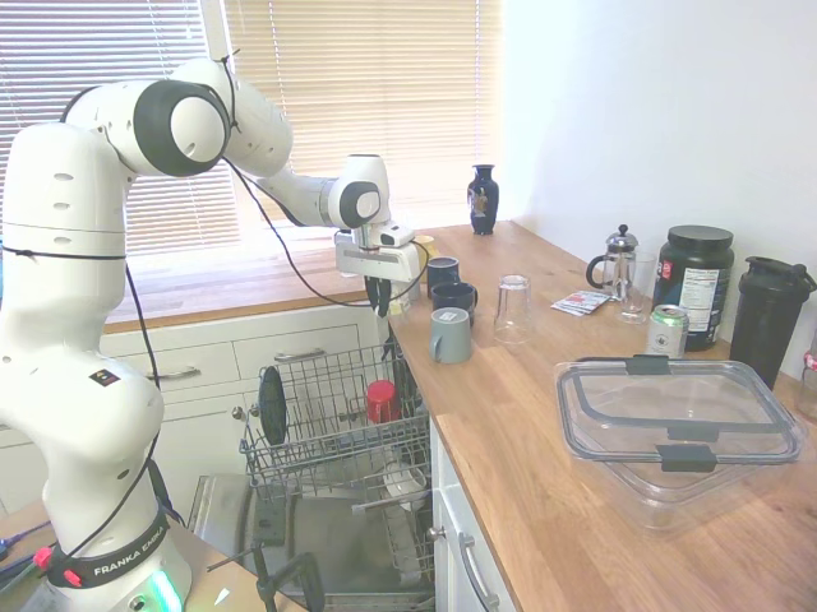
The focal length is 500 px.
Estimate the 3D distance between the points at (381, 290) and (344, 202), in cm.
25.1
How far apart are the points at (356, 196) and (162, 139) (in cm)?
40.9
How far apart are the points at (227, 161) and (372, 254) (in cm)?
39.2
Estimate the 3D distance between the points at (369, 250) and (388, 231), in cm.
6.2
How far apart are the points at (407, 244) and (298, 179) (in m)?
0.248
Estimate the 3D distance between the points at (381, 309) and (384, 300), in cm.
2.4
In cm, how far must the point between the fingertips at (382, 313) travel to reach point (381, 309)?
2.1
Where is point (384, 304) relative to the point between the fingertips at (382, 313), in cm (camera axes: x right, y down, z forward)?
0.7, -2.0, -2.4
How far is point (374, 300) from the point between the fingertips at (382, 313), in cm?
3.8
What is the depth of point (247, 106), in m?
0.664
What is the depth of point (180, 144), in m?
0.540
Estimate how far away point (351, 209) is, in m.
0.902
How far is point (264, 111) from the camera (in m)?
0.690
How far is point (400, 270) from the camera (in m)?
1.028
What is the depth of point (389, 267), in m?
1.038
